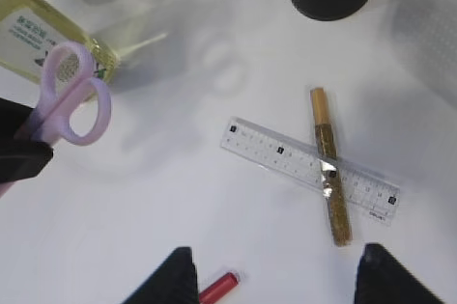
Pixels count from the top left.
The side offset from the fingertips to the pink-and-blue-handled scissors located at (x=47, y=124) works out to 12 centimetres left.
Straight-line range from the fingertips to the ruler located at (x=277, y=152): 28 centimetres.
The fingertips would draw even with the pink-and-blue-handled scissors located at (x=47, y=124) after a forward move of 15 centimetres.
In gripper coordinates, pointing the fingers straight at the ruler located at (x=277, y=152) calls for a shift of 1 centimetre right and 9 centimetres down.
